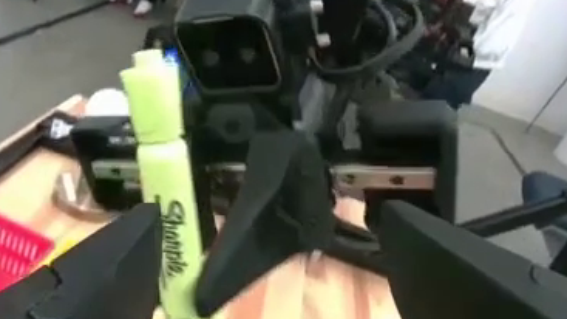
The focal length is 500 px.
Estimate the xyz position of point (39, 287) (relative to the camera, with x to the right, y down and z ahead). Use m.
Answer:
(-0.033, 0.017, 0.065)

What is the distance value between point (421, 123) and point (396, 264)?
11.0cm

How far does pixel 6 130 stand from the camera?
2.211 m

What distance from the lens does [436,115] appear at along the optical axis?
0.201 meters

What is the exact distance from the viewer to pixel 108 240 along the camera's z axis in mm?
81

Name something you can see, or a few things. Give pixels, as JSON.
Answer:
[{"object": "marker", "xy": [167, 212]}]

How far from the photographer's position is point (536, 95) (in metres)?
4.452

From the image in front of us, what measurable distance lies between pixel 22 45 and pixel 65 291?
350.6cm

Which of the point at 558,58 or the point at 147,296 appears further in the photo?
the point at 558,58

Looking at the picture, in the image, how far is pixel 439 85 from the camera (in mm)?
2073

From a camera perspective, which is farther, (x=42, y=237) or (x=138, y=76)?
(x=42, y=237)

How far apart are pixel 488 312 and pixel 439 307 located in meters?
0.013

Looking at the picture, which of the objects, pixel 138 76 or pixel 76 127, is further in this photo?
pixel 76 127

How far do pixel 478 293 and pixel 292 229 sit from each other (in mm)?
145

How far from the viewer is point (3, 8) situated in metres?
3.502

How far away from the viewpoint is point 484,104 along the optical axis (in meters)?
4.577

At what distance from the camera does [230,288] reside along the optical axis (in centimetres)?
18.0

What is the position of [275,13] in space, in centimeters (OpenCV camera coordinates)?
(-0.4, -6.2, 21.1)
